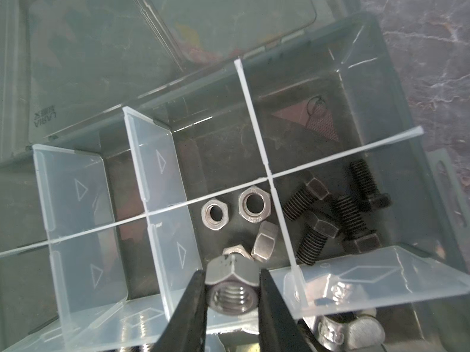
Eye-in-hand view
If the robot collected items in top-down order as shown in the photo, which of the dividers at (156, 160) or the silver nuts at (214, 216) would be collected later?
Answer: the silver nuts
If motion from the silver hex nut at (233, 293)'s position to the dividers at (156, 160)'s position continued one more equal step, would it end up to the left or right of the dividers at (156, 160)?
Answer: left
If paper is unrolled rightward across the image from beyond both, which of the dividers at (156, 160) or the silver hex nut at (233, 293) vanishes under it second?
Answer: the silver hex nut
Which fits the blank to make this true, farther from or closer to: 'the silver hex nut at (233, 293) is ___ the camera than the silver nuts at (214, 216)'?
Answer: closer to
If the silver hex nut at (233, 293) and the silver nuts at (214, 216) were slid sideways until both sat on one line of sight from the camera, which would block the view of the other, the silver nuts at (214, 216) or the silver hex nut at (233, 293)?
Answer: the silver hex nut
